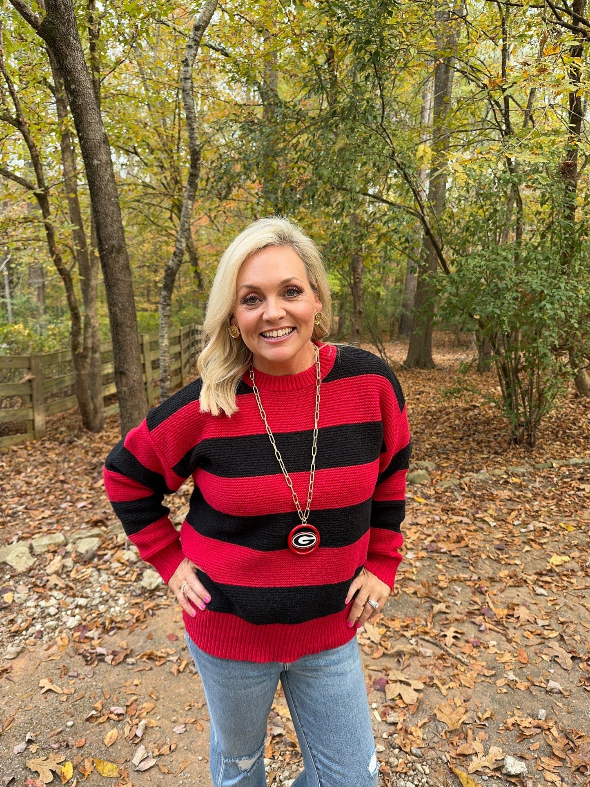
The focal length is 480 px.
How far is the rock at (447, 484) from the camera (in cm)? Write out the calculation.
Edges: (435, 487), (459, 481)
Real size ≈ 28.0 cm
Size in pixels = √((459 − 435)² + (487 − 481)²) = 25 px
Depth = focal length × real size ÷ size in pixels = 480 × 28.0 ÷ 25 = 537.6 cm
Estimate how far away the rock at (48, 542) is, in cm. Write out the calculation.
Edges: (32, 548), (64, 536)
Real size ≈ 30.5 cm
Size in pixels = √((64 − 32)² + (548 − 536)²) = 34 px
Depth = focal length × real size ÷ size in pixels = 480 × 30.5 ÷ 34 = 430.6 cm
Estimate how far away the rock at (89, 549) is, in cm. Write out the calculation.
Edges: (75, 545), (100, 545)
Real size ≈ 22.2 cm
Size in pixels = 100 − 75 = 25 px
Depth = focal length × real size ÷ size in pixels = 480 × 22.2 ÷ 25 = 426.2 cm
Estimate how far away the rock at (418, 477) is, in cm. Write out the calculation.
Edges: (406, 479), (430, 477)
Real size ≈ 27.6 cm
Size in pixels = √((430 − 406)² + (479 − 477)²) = 24 px
Depth = focal length × real size ÷ size in pixels = 480 × 27.6 ÷ 24 = 552.0 cm
